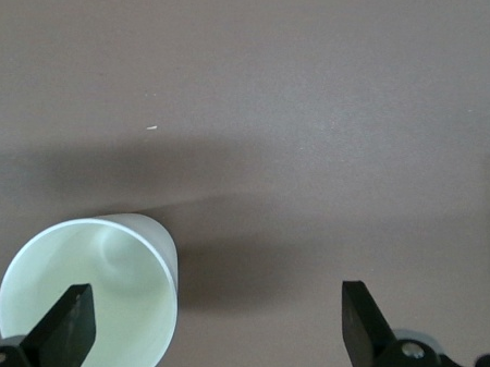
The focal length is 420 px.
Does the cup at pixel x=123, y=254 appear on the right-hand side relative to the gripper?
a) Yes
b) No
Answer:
b
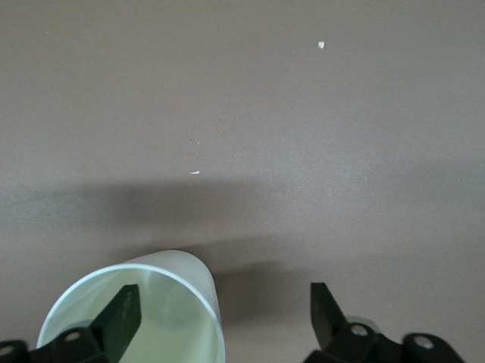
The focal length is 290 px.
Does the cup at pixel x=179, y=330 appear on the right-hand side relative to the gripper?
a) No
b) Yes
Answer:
a
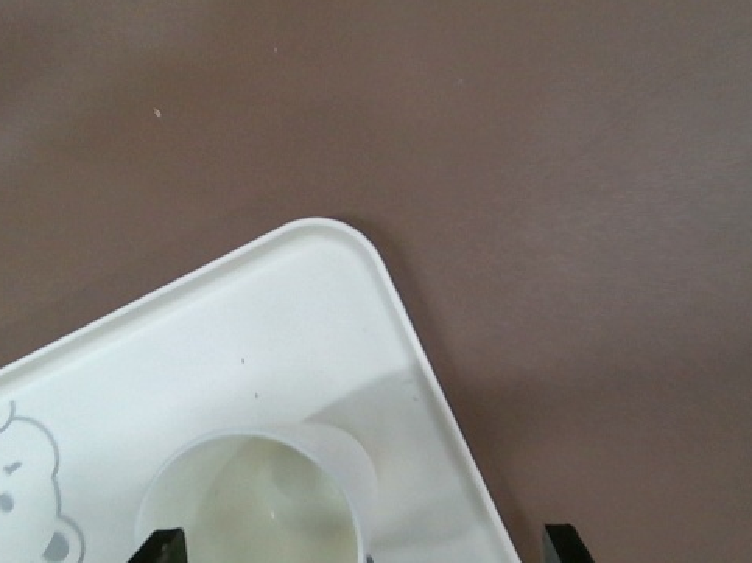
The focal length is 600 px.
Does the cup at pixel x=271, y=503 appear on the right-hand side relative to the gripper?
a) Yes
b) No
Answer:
b
